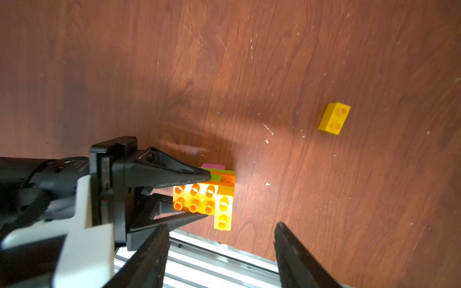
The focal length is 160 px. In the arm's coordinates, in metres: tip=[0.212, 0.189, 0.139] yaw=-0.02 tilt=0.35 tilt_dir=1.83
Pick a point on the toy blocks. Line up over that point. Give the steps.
Toy blocks: at (199, 197)
Spot straight below the gripper: (231, 184)
Offset right in the picture ≈ -0.031 m
Offset up in the picture ≈ -0.012 m
Picture right, in the arm's axes = (cos(yaw), sin(yaw)) = (cos(-0.02), sin(-0.02)) = (1.000, -0.020)
Picture up, in the arm's axes = (-sin(yaw), cos(yaw)) = (0.020, 1.000)
Move = offset right × picture right + offset up × picture up = -0.031 × (1.000, -0.020) + (-0.012) × (0.020, 1.000) = (-0.031, -0.011) m
Goal = tip + move = (0.212, 0.189) + (-0.031, -0.011) = (0.181, 0.178) m
Length of the move = √((-0.031)² + (-0.011)²) = 0.033 m
Lined up before the move (within 0.02 m)? 0.033 ≥ 0.02, so no
